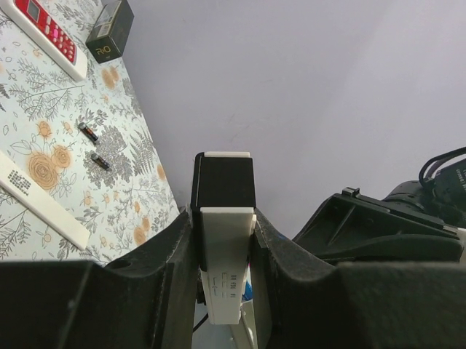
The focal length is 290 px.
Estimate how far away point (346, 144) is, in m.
0.728
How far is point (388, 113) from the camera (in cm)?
70.1
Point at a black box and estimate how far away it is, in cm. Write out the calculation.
Position in the image: (107, 39)
Edge pixels: (96, 23), (126, 38)
Span in pixels = sqrt((126 - 96)^2 + (38 - 23)^2) = 34 px
Physical span ≈ 6.0 cm
Depth = focal length * physical span / span in pixels = 290 * 6.0 / 34 = 51.2 cm
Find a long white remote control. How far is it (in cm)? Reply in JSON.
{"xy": [26, 14], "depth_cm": 34.2}
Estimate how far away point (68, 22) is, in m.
0.457
